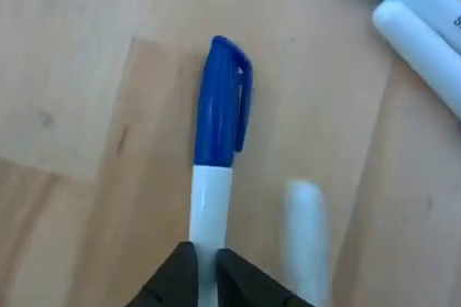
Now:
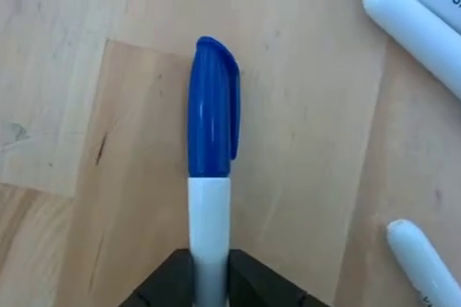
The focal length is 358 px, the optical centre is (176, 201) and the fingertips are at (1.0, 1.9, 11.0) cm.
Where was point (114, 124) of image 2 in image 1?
[136, 117]
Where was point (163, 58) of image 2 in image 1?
[185, 58]
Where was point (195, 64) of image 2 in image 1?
[208, 60]
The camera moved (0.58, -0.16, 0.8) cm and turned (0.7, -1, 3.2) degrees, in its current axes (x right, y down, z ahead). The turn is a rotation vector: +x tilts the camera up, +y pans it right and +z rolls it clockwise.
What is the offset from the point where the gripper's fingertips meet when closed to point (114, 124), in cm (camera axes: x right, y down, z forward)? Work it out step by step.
In image 1: (136, 117)
Lens distortion: small
Corrected for the turn = (136, 117) rotated by (-0.7, 1, -3.2) degrees = (138, 124)
Shift in x = 138 - 114 = 24 px
Pixels from centre = 138 - 176 = -38 px
Depth = (focal length · move right - pixels from centre · move ahead) / shift = (358 · 0.58 - (-38) · 0.8) / 24 = (207.64 - (-30.4)) / 24 = 238.04 / 24 = 9.9 cm
Right of the camera = (x - centre x) · depth / focal length = (114 - 176) · 9.9 / 358 = -1.7 cm
Down from the camera = (y - centre y) · depth / focal length = (124 - 201) · 9.9 / 358 = -2.1 cm
From the fingertips = (right, down, depth) - fingertips = (-1.7, -2.1, 9.9) - (1.0, 1.9, 11.0) = (-2.7, -4.0, -1.1) cm
Between the fingers? no
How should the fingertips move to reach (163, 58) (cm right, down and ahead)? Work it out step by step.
In image 1: (185, 58)
Lens distortion: small
Corrected for the turn = (185, 58) rotated by (-0.7, 1, -3.2) degrees = (183, 63)
Shift in x = 183 - 163 = 20 px
Pixels from centre = 183 - 176 = 7 px
Depth = (focal length · move right - pixels from centre · move ahead) / shift = (358 · 0.58 - 7 · 0.8) / 20 = (207.64 - 5.6) / 20 = 202.04 / 20 = 10.1 cm
Right of the camera = (x - centre x) · depth / focal length = (163 - 176) · 10.1 / 358 = -0.4 cm
Down from the camera = (y - centre y) · depth / focal length = (58 - 201) · 10.1 / 358 = -4.0 cm
From the fingertips = (right, down, depth) - fingertips = (-0.4, -4.0, 10.1) - (1.0, 1.9, 11.0) = (-1.4, -5.9, -0.9) cm
Between the fingers? no
